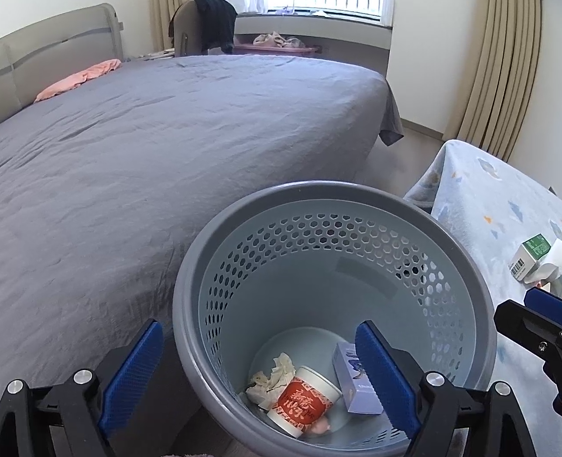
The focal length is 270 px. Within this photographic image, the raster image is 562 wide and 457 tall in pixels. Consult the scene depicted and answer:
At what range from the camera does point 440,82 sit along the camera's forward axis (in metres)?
1.454

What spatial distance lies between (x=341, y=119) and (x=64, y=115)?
2.503 feet

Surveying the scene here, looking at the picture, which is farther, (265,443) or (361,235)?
(361,235)

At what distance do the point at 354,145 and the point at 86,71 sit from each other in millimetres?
1860

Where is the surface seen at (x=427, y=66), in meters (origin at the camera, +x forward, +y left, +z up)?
(1.431, -1.049, 1.160)

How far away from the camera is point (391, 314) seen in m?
0.314

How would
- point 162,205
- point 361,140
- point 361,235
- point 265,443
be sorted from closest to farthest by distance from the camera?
point 265,443 < point 162,205 < point 361,235 < point 361,140

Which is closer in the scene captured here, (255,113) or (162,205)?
(162,205)

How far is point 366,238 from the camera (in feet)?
1.003

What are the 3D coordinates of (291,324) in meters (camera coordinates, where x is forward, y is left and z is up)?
(0.400, -0.017, -0.150)

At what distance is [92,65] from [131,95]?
1.543 m

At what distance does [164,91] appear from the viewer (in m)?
0.567

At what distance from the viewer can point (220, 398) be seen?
4.66 inches

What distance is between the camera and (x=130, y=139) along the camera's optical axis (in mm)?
336

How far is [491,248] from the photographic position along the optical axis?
0.250 m

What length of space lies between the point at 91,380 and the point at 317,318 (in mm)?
379

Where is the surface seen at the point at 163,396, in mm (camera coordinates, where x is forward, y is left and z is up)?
(210, 115, -166)

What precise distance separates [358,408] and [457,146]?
552 mm

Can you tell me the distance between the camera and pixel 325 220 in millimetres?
301

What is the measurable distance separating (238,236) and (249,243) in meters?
0.022

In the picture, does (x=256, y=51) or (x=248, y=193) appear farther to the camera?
(x=256, y=51)

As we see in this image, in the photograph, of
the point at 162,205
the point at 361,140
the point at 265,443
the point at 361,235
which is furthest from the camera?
the point at 361,140

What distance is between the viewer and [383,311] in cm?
32.8
